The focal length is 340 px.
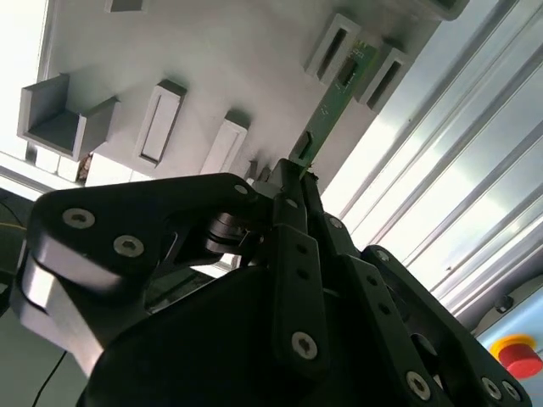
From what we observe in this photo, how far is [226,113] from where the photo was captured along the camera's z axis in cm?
22.7

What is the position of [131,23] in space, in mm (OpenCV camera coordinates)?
(-84, -108, 201)

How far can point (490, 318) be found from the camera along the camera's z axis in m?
0.299

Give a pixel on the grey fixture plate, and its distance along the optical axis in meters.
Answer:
[213,51], 0.207 meters

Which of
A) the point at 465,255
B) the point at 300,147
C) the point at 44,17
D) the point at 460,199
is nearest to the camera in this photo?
the point at 300,147

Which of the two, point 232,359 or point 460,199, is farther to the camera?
point 460,199

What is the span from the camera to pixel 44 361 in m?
1.370

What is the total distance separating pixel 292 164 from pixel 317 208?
0.099 ft

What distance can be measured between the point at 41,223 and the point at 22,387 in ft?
5.454

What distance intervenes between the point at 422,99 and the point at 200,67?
0.148 m

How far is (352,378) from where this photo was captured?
0.229 feet

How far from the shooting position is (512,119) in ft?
0.749

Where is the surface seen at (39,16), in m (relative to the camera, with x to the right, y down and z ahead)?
(-0.145, -0.117, 0.209)

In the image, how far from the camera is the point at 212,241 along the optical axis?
10.8 centimetres

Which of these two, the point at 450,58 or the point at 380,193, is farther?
the point at 380,193

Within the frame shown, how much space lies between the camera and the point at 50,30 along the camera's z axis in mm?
212

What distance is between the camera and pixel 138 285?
0.069 m

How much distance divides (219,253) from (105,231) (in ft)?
0.145
